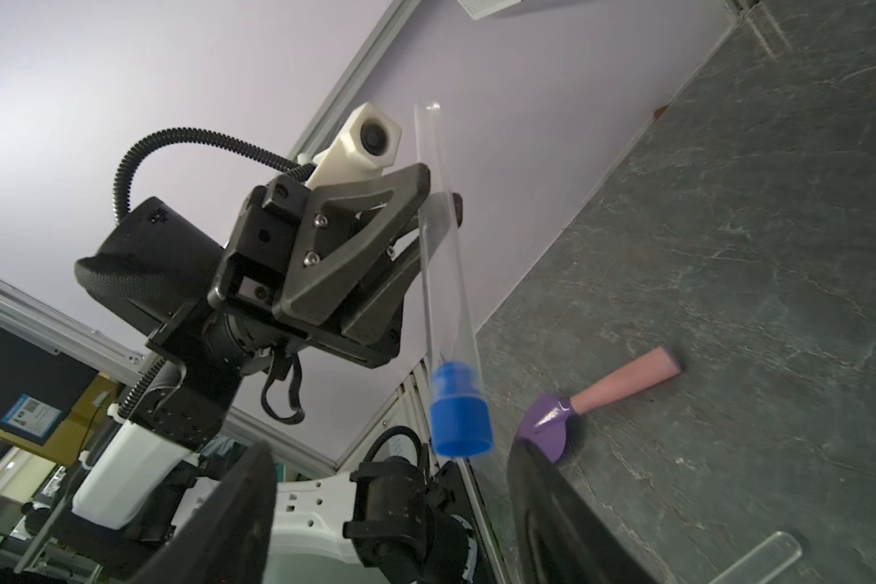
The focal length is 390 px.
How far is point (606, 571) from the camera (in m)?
0.056
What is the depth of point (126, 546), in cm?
32.2
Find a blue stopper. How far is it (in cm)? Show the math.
Location: (461, 418)
Edge pixels: (429, 412), (487, 406)
Apparent span = sqrt((487 - 429)^2 + (412 - 406)^2) = 58 px
Real span: about 1.5 cm
Depth = focal length * real span / apparent span = 390 * 1.5 / 58 = 10.1 cm
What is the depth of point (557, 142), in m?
0.596
